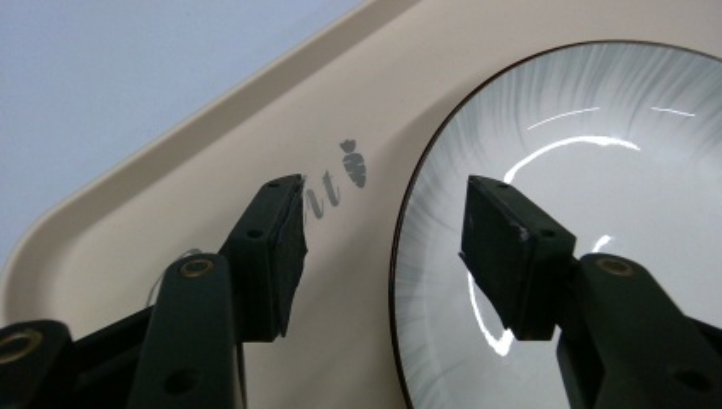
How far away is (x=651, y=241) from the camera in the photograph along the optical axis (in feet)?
0.468

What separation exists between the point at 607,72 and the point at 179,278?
14.8 cm

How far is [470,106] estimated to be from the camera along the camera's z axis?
12.0cm

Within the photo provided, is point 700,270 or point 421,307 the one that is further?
point 700,270

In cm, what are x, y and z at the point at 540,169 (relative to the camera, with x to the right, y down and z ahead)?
(7.0, -1.4, 14.5)

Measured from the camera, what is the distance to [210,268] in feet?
0.239

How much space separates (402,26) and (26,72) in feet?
0.506

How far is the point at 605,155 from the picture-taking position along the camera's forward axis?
14.8cm

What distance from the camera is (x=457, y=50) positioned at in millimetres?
163

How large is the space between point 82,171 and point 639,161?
0.717 feet

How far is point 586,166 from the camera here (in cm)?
14.7

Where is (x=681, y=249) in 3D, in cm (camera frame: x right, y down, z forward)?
(12.5, 1.7, 14.3)

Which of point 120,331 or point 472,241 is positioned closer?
point 120,331

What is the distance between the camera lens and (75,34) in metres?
0.151

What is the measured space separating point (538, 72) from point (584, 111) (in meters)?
0.030

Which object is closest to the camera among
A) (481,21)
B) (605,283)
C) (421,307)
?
(605,283)

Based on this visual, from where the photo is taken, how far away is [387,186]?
0.146 metres

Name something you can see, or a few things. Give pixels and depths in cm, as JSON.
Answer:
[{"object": "plate", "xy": [588, 161], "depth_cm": 14.7}, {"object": "tray", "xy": [169, 212], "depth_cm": 13.5}]
